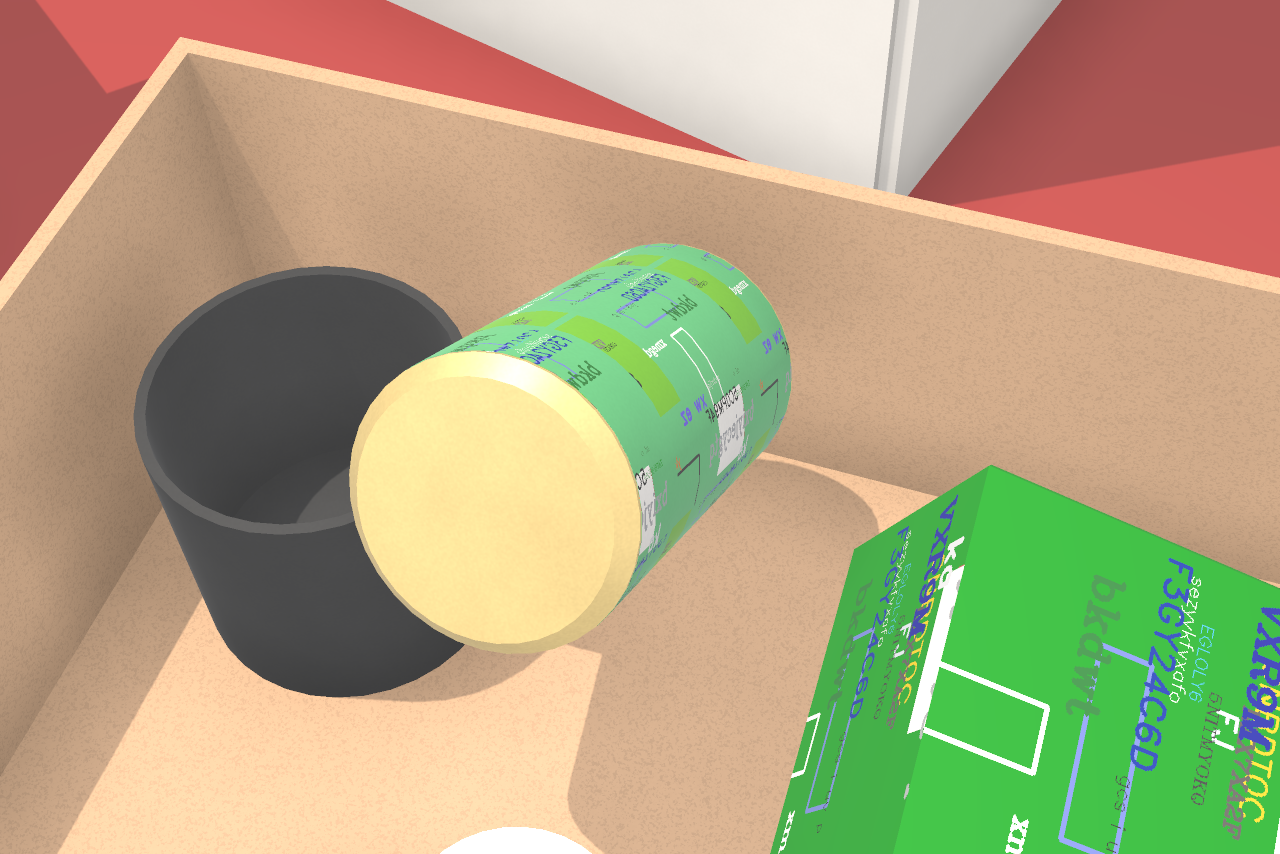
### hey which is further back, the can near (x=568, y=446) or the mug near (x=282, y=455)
The mug.

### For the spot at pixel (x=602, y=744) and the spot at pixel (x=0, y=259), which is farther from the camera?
The spot at pixel (x=0, y=259).

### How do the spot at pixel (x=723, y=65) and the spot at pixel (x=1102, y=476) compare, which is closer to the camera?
The spot at pixel (x=1102, y=476).

